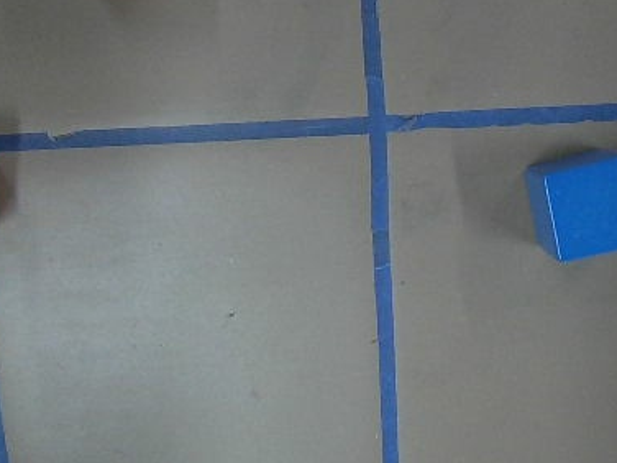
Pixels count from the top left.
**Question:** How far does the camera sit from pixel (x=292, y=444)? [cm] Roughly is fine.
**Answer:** 48 cm

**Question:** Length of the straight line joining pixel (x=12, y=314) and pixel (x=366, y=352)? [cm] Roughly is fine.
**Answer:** 22 cm

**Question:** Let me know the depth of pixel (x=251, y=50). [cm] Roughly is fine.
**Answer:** 44 cm

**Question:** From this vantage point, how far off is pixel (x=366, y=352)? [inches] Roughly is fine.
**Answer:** 18 in

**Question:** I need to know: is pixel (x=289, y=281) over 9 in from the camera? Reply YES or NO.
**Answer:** YES

